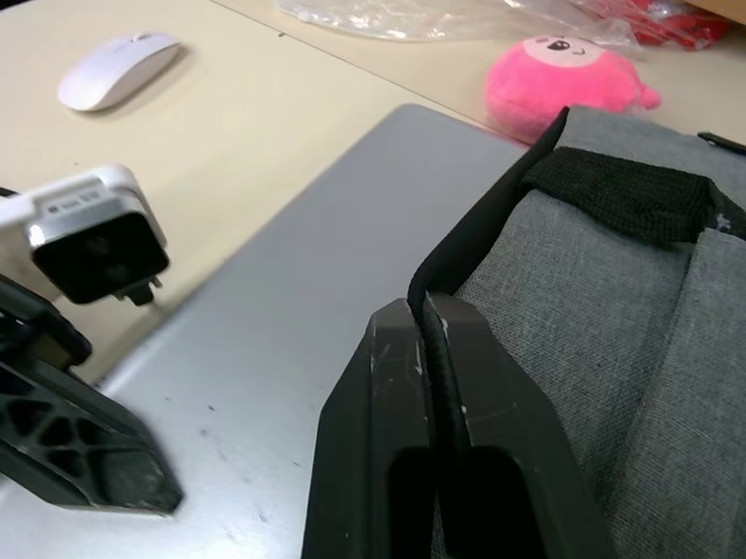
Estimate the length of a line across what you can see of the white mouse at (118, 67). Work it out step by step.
Physical size ≈ 10.8 cm
Opposite edges: (64, 104), (168, 35)
Size in pixels = √((168 − 64)² + (104 − 35)²) = 125 px
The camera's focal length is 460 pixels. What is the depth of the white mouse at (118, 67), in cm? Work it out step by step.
Distance from the camera = focal length × physical size ÷ size in pixels = 460 × 10.8 ÷ 125 = 39.7 cm
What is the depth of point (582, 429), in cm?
9.0
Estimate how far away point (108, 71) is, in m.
0.372
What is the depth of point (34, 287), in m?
0.168
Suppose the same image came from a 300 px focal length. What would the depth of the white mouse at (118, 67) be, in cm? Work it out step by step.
Distance from the camera = focal length × physical size ÷ size in pixels = 300 × 10.8 ÷ 125 = 25.9 cm
